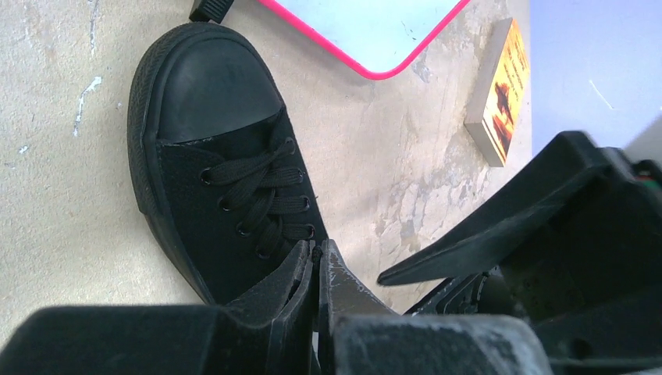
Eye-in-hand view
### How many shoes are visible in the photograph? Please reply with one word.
One

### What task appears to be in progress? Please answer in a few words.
Handling a black shoe with a gripper

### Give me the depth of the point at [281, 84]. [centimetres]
approximately 23.1 centimetres

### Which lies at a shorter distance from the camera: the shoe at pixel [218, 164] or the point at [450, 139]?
the shoe at pixel [218, 164]

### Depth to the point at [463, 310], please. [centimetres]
approximately 41.2 centimetres

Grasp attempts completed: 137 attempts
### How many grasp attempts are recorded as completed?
A total of 137 grasp attempts are recorded as completed.

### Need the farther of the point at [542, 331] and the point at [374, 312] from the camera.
the point at [542, 331]

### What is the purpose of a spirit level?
A spirit level is used to check whether a surface is perfectly horizontal or vertical.

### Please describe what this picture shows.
A black lace-up shoe with a smooth toe cap lies on a worn, pale surface in front of a dark gripper, near a pink-rimmed white object and a thick book-like item with a yellow and red cover.

